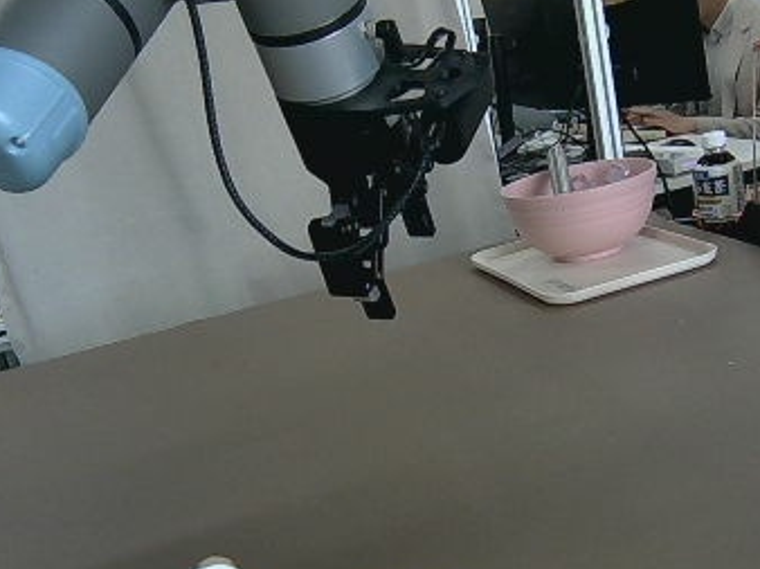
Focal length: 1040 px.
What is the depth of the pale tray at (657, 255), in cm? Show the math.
Physical size: about 25.8 cm
Edges: (497, 277), (714, 254)
Apparent size = sqrt((714 - 497)^2 + (277 - 254)^2) = 218 px
Distance from the camera = focal length * physical size / apparent size = 1040 * 25.8 / 218 = 123.1 cm
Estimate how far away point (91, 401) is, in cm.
113.4
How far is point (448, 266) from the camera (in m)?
1.421
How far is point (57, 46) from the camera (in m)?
0.532
